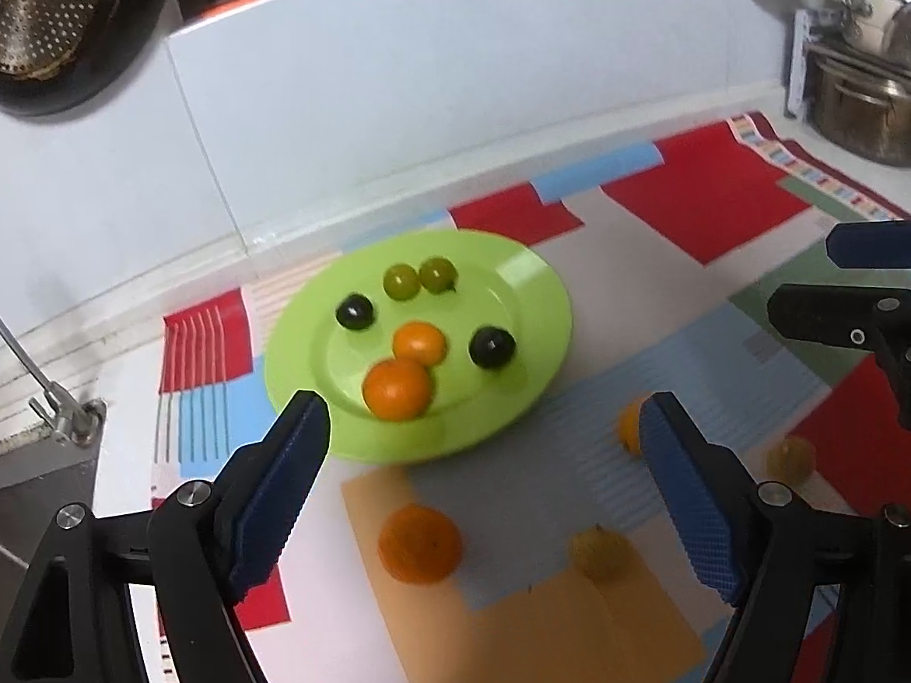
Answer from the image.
Prompt: Would it be a mistake to say the lime green plate near column 509, row 288 is bigger than the small orange fruit near column 396, row 387?
A. yes
B. no
Response: B

Prompt: If the camera can't move and both are equally far away, which of the small orange fruit near column 396, row 387 or the lime green plate near column 509, row 288 would need a more wide-angle setting to fill the picture?
A. the lime green plate
B. the small orange fruit
Response: A

